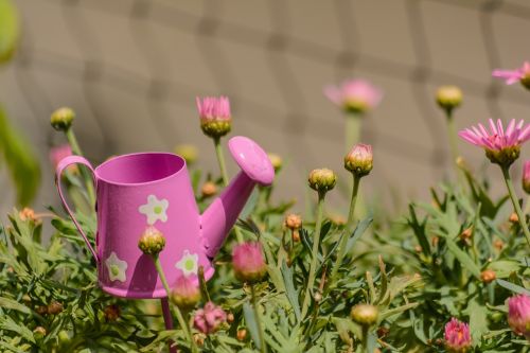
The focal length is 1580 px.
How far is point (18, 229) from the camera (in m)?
0.75
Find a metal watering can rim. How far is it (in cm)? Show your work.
Location: (135, 155)
Opposite edges: (94, 173), (186, 163)
Size in the image = √((186 − 94)² + (173 − 163)²) = 93 px
Real size ≈ 4.1 cm
Distance from the camera = focal length × real size ÷ size in the image = 1580 × 4.1 ÷ 93 = 69.7 cm
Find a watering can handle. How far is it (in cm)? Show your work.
Location: (63, 198)
Opposite edges: (67, 157), (95, 261)
Size in the image = √((95 − 67)² + (261 − 157)²) = 108 px
Real size ≈ 4.7 cm
Distance from the camera = focal length × real size ÷ size in the image = 1580 × 4.7 ÷ 108 = 68.8 cm
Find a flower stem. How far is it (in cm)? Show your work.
Location: (314, 253)
Opposite edges: (304, 316), (322, 193)
Size in the image = √((322 − 304)² + (316 − 193)²) = 124 px
Real size ≈ 5.4 cm
Distance from the camera = focal length × real size ÷ size in the image = 1580 × 5.4 ÷ 124 = 68.8 cm
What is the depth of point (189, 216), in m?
0.70
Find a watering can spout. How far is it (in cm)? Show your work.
Location: (235, 192)
Opposite edges: (206, 253), (259, 145)
Size in the image = √((259 − 206)² + (253 − 145)²) = 120 px
Real size ≈ 5.3 cm
Distance from the camera = focal length × real size ÷ size in the image = 1580 × 5.3 ÷ 120 = 69.8 cm
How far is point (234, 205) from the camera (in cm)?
69.9
